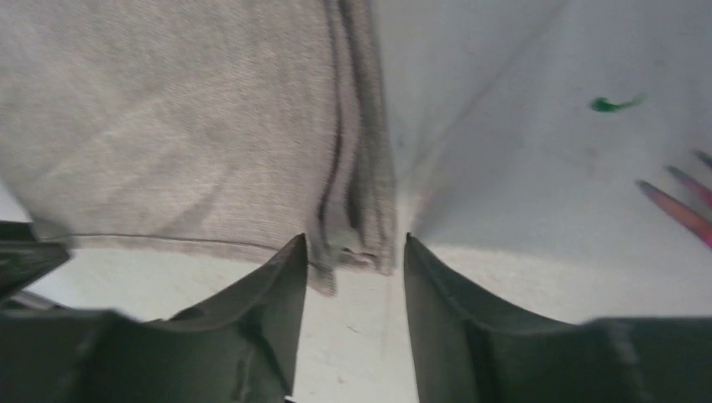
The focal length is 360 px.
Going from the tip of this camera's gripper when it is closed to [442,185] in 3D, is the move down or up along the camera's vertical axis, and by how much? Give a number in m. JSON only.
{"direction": "up", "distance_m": 0.023}

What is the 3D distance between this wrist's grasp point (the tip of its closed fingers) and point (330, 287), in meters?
0.052

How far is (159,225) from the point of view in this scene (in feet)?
0.715

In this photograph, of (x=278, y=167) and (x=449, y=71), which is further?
(x=278, y=167)

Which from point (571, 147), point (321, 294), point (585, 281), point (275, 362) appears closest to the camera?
point (275, 362)

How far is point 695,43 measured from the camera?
0.090 m

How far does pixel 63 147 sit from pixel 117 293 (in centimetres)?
14.1

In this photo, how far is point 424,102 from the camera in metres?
0.123

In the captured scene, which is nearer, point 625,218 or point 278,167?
point 625,218

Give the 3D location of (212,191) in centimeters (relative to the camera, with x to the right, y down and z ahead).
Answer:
(-7.4, -0.5, 18.2)

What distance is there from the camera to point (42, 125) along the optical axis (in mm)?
210

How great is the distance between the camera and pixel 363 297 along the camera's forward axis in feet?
0.615

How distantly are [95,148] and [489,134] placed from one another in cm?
20.8

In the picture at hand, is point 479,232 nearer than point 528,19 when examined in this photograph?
No

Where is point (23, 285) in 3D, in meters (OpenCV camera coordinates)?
(-0.217, 0.055, 0.232)

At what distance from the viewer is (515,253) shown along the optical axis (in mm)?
141

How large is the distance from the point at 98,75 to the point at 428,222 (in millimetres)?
167

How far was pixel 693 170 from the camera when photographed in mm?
104

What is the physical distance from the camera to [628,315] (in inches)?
5.38

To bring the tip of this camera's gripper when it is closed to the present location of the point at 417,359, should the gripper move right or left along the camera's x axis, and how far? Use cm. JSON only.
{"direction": "right", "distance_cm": 2.0}

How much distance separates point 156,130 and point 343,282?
0.389 ft

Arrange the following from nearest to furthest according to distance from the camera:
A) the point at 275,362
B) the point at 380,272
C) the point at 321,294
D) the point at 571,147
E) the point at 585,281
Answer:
1. the point at 275,362
2. the point at 571,147
3. the point at 585,281
4. the point at 380,272
5. the point at 321,294

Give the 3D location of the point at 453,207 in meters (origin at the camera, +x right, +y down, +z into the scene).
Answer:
(0.037, 0.002, 0.140)

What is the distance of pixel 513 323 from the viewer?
6.6 cm

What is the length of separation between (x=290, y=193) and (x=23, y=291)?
15.83 inches

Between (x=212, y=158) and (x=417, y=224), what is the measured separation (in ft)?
0.328

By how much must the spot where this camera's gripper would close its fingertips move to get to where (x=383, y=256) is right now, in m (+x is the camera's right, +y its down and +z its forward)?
(0.013, 0.008, 0.014)
